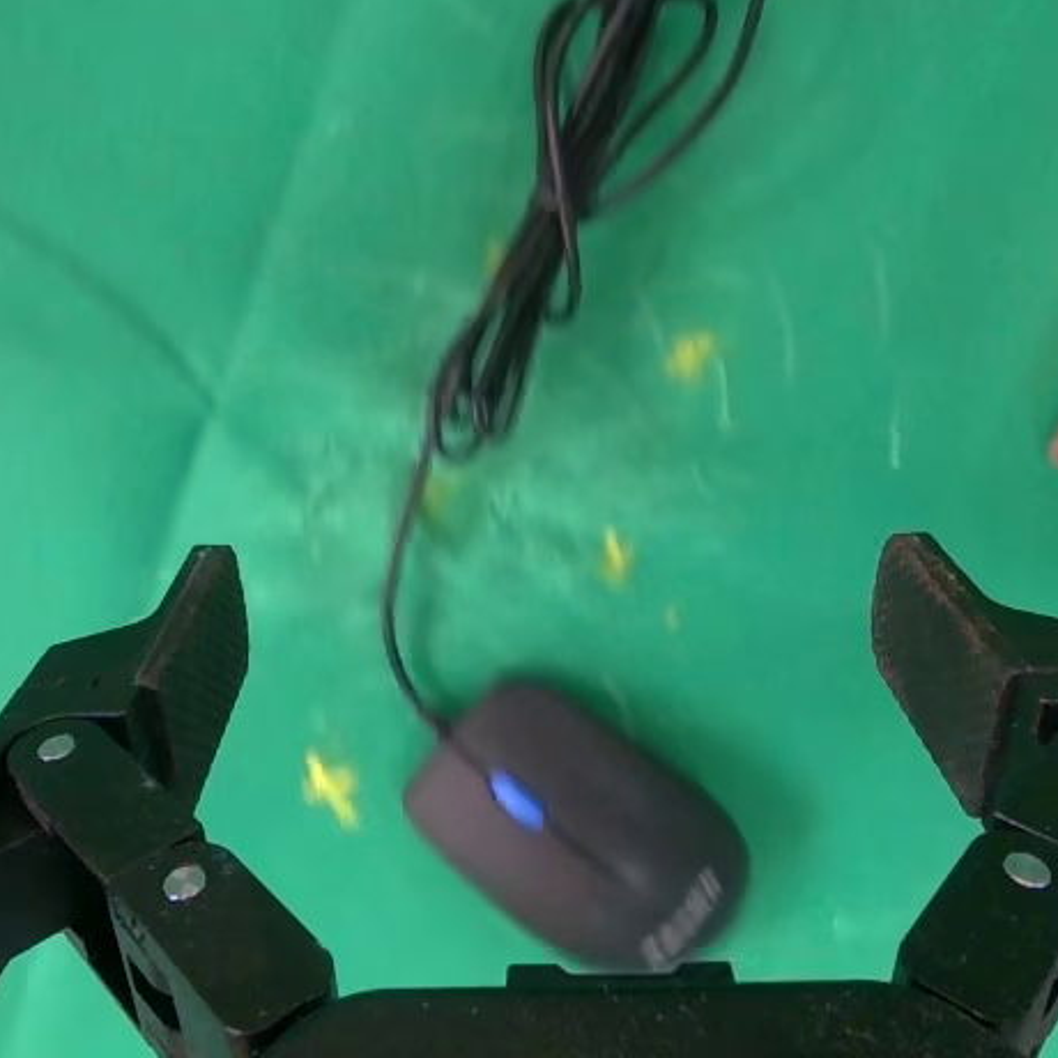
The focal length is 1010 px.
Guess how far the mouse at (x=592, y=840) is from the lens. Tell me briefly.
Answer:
The mouse at (x=592, y=840) appears at a camera distance of 29 cm.
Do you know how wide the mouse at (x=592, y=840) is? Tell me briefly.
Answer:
From the image, the width of the mouse at (x=592, y=840) is estimated at 6 cm.
